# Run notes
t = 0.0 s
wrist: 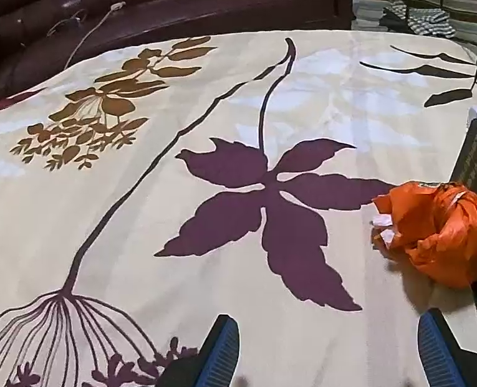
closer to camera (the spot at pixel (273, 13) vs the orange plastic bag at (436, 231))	The orange plastic bag at (436, 231)
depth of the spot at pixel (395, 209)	5.9 inches
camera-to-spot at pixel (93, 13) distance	65.4 inches
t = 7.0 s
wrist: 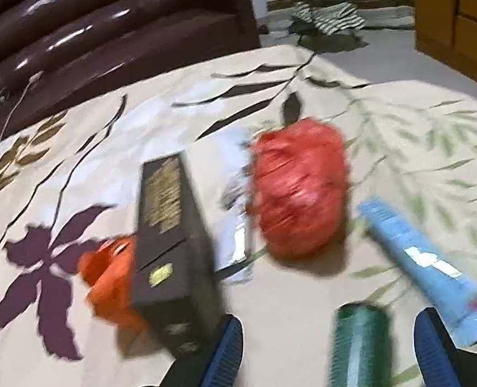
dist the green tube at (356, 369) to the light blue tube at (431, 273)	2.2 inches
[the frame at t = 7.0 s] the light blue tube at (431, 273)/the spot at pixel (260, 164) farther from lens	The spot at pixel (260, 164)
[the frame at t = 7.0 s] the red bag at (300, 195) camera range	6.7 inches
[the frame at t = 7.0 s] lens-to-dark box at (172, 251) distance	5.5 inches
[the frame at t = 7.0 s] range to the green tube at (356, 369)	4.6 inches
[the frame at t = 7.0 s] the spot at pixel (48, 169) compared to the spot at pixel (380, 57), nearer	The spot at pixel (48, 169)
